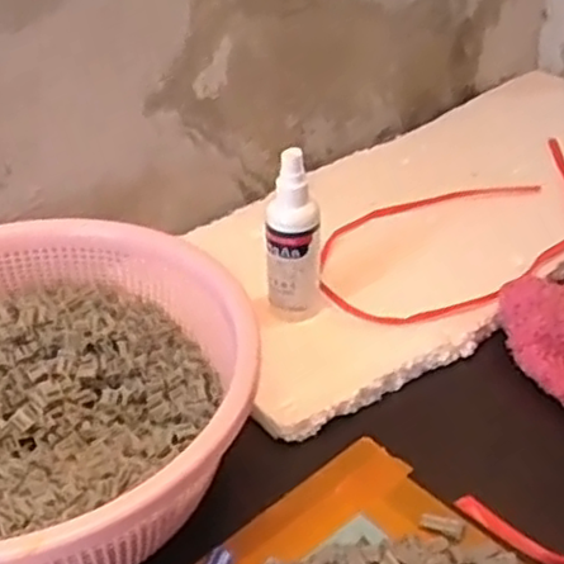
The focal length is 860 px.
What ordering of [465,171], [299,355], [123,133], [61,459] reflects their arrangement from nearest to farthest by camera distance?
[61,459] < [299,355] < [123,133] < [465,171]

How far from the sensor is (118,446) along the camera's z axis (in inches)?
20.21

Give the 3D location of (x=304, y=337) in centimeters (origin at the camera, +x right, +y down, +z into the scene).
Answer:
(1.6, 3.9, 59.4)

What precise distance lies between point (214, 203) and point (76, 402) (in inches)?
9.99

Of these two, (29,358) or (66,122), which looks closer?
(29,358)

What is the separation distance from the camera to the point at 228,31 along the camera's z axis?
667 millimetres

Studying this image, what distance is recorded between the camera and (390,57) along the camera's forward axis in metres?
0.783

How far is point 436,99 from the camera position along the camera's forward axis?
2.757ft

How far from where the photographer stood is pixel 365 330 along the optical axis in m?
0.605

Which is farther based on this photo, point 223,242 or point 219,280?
point 223,242

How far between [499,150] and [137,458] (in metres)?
0.444

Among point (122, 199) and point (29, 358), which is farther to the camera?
point (122, 199)

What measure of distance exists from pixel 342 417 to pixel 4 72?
0.319 meters

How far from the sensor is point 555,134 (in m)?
0.763

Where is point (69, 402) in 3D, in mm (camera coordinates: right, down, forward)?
(-134, 76, 544)

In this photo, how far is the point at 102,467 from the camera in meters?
0.493

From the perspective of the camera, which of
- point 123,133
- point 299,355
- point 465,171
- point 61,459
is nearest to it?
point 61,459

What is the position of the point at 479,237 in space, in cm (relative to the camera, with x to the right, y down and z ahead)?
(16.1, -3.6, 69.7)

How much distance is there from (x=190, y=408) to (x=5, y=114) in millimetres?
235

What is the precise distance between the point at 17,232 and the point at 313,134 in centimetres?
30.3

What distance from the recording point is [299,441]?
0.559 m

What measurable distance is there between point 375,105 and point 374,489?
0.399 metres

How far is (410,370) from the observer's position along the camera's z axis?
23.21 inches
